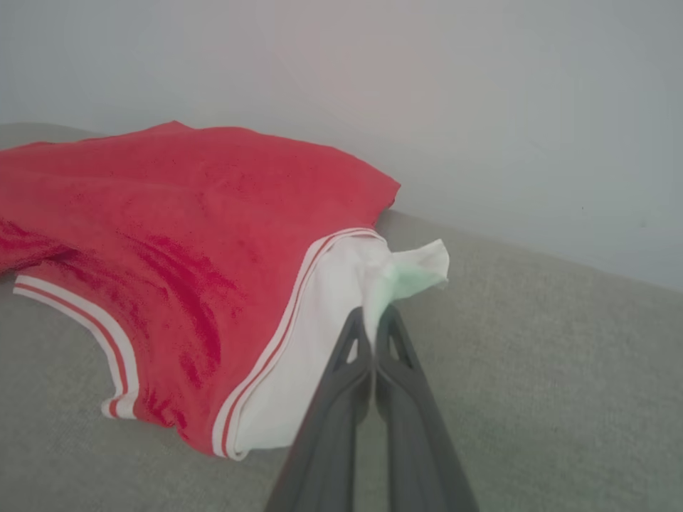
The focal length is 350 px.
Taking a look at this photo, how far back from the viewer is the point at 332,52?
0.379 meters

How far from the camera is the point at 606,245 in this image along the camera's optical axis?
0.427 meters

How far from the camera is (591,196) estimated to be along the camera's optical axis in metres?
0.390

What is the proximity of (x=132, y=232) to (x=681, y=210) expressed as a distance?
0.539 metres

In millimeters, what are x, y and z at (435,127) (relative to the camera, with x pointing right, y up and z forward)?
(107, 147, 399)

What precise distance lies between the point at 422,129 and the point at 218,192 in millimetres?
241

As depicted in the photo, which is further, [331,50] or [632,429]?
[331,50]

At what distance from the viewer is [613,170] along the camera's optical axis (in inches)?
14.15

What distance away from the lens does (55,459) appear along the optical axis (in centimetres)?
19.9

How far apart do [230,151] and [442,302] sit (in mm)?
239

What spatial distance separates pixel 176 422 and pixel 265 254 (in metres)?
0.113

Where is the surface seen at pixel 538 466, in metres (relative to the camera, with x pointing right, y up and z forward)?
(0.108, -0.116, 0.186)

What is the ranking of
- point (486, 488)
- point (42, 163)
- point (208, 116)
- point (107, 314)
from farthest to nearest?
point (208, 116)
point (42, 163)
point (107, 314)
point (486, 488)

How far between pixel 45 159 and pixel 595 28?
489 millimetres

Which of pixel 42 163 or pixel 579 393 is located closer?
pixel 579 393

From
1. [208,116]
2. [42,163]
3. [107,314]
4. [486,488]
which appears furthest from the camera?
[208,116]

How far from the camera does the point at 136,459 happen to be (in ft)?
0.648

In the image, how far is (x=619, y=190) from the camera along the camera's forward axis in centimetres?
37.2

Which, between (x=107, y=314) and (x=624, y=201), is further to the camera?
(x=624, y=201)

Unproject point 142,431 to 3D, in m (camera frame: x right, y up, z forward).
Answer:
(-0.113, -0.100, 0.206)

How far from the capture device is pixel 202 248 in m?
0.261

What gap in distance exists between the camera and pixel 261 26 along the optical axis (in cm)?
38.7

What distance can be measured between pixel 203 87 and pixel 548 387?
50.7 cm
